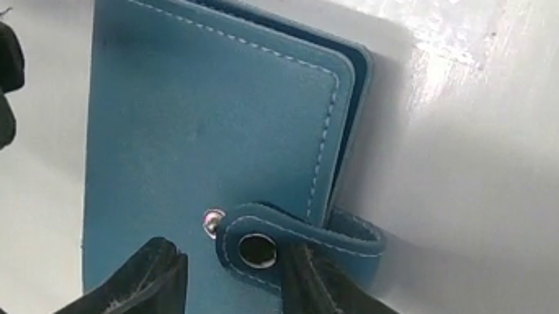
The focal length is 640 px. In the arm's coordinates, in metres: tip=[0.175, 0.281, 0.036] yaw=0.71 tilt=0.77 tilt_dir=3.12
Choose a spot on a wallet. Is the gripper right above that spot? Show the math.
Wallet: pixel (224, 103)
Where the gripper would land: (248, 241)
Gap right in the picture ≈ -0.008 m
Gap up in the picture ≈ 0.032 m
Picture right, in the arm's axes = (cos(yaw), sin(yaw)) = (cos(0.71), sin(0.71)) = (0.758, 0.652)
Picture up, in the arm's axes = (-sin(yaw), cos(yaw)) = (-0.652, 0.758)
Move = gap right × picture right + gap up × picture up = -0.008 × (0.758, 0.652) + 0.032 × (-0.652, 0.758) = (-0.027, 0.019) m
New position = tip + move = (0.175, 0.281) + (-0.027, 0.019) = (0.148, 0.300) m
Length of the move = √((-0.027)² + 0.019²) = 0.033 m
Lined up (within 0.02 m)? 0.033 ≥ 0.02, so no
